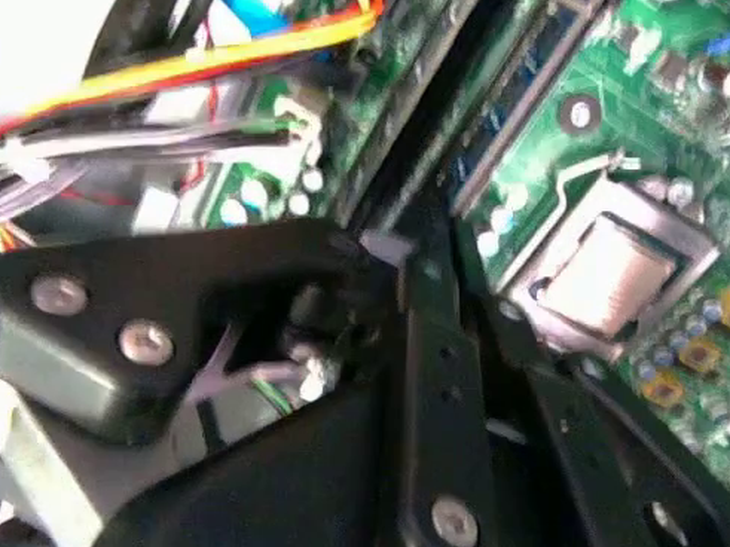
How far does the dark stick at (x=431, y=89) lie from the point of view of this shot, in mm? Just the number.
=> 158
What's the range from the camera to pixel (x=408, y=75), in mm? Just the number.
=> 152
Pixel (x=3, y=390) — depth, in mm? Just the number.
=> 75
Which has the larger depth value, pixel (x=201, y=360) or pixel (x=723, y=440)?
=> pixel (x=723, y=440)
